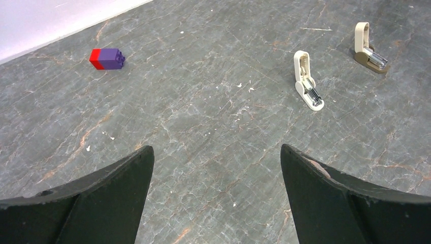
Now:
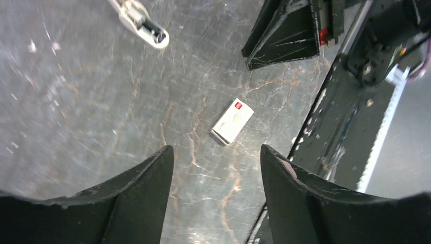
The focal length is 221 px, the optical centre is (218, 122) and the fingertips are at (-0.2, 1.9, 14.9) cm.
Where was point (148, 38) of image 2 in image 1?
[309, 101]
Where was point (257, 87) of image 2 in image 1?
[386, 165]
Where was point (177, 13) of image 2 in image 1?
[334, 91]
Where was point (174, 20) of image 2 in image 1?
[330, 95]
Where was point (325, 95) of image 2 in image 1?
out of view
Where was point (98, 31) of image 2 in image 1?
[278, 87]
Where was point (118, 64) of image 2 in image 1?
[282, 110]
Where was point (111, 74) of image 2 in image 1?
[275, 114]
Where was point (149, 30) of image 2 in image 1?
[311, 96]
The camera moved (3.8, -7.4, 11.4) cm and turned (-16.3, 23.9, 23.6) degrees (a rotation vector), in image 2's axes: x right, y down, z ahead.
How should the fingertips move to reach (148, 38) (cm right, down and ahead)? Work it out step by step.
In image 1: (309, 101)
Lens distortion: small
Without the rotation = (309, 101) rotated by (16.3, -23.9, -23.6) degrees = (188, 21)
Shift in x = 188 - 148 = 40 px
Pixels from centre = 188 - 218 = -30 px
Depth = (focal length * move right - pixels from centre * move ahead) / shift = (221 * 3.8 - (-30) * 11.4) / 40 = (839.8 - (-342)) / 40 = 1181.8 / 40 = 29.5 cm
Right of the camera: about -9.5 cm
Down from the camera: about -11.3 cm
From the fingertips = (right, down, depth) - fingertips = (-9.5, -11.3, 29.5) - (-0.2, 1.9, 14.9) = (-9.3, -13.2, 14.6) cm
If I closed now, would that point be between the fingertips? no
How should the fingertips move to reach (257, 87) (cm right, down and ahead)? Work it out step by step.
In image 1: (386, 165)
Lens distortion: small
Without the rotation = (386, 165) rotated by (16.3, -23.9, -23.6) degrees = (265, 58)
Shift in y = 58 - 87 = -29 px
Pixels from centre = 58 - 122 = -64 px
Depth = (focal length * move down - pixels from centre * move ahead) / shift = (221 * (-7.4) - (-64) * 11.4) / (-29) = (-1635.4 - (-729.6)) / (-29) = -905.8 / (-29) = 31.2 cm
Right of the camera = (x - centre x) * depth / focal length = (257 - 218) * 31.2 / 221 = 5.5 cm
Down from the camera = (y - centre y) * depth / focal length = (87 - 122) * 31.2 / 221 = -4.9 cm
From the fingertips = (right, down, depth) - fingertips = (5.5, -4.9, 31.2) - (-0.2, 1.9, 14.9) = (5.7, -6.8, 16.3) cm
If I closed now, would that point be between the fingertips? no
